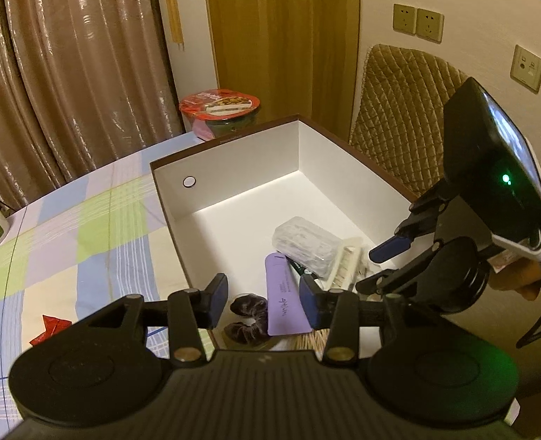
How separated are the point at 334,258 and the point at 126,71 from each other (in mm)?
1367

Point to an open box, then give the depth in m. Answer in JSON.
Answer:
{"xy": [234, 175], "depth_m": 0.406}

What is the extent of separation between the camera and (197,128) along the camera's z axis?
20.88 inches

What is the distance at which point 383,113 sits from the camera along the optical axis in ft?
2.259

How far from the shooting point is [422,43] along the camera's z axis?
1.638 ft

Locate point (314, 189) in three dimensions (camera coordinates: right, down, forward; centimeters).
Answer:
(7.5, -5.2, 43.6)

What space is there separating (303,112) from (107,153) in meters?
1.186

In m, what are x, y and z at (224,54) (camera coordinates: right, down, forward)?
(-0.112, -0.409, 0.549)

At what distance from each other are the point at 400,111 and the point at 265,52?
0.409m

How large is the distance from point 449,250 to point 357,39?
2.785 ft

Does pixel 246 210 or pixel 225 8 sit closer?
pixel 246 210

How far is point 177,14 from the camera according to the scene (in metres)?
0.661

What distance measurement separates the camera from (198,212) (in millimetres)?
411

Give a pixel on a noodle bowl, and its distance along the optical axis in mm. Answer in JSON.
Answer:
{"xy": [220, 109], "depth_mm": 476}

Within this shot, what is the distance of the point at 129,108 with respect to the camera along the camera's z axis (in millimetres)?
1187

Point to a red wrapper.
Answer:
(49, 327)

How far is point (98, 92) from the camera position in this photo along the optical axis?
1.040 m

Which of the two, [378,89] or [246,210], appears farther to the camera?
[378,89]

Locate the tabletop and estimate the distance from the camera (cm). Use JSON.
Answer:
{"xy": [93, 217], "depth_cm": 42.2}

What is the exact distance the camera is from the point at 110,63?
96.4 cm

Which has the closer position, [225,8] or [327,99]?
[225,8]
